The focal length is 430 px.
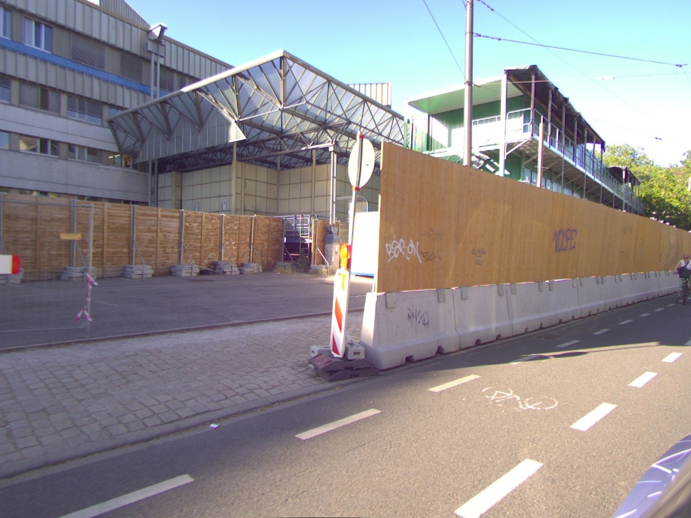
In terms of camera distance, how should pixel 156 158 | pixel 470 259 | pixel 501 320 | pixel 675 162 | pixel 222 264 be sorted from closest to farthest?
pixel 470 259, pixel 501 320, pixel 222 264, pixel 156 158, pixel 675 162

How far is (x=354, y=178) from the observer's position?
5497 millimetres

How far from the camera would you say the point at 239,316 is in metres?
8.69

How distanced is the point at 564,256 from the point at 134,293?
10656mm

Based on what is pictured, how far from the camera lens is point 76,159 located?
84.9 ft

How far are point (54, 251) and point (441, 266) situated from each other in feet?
40.4

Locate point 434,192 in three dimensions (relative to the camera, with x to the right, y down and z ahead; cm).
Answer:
(137, -99, 673)

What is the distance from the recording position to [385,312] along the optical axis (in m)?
5.96

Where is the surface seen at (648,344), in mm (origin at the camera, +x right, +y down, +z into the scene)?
(5451, 1482, 8079)

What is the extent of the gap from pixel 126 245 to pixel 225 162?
1166cm

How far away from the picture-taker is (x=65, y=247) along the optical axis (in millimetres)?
13295

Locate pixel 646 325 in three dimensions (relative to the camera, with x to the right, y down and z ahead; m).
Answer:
(6.86, 1.46, 10.21)

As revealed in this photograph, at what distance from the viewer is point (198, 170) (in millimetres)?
27204

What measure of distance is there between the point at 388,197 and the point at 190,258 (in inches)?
502

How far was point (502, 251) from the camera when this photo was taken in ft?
27.7

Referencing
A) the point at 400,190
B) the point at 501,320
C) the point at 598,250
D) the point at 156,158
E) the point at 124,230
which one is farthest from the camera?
the point at 156,158

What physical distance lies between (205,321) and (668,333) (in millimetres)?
9357

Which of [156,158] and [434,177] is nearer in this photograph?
[434,177]

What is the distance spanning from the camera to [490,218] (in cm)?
805

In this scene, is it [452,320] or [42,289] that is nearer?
[452,320]

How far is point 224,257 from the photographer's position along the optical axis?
18585 mm

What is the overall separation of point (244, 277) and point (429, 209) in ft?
36.3

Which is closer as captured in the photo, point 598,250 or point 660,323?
point 660,323
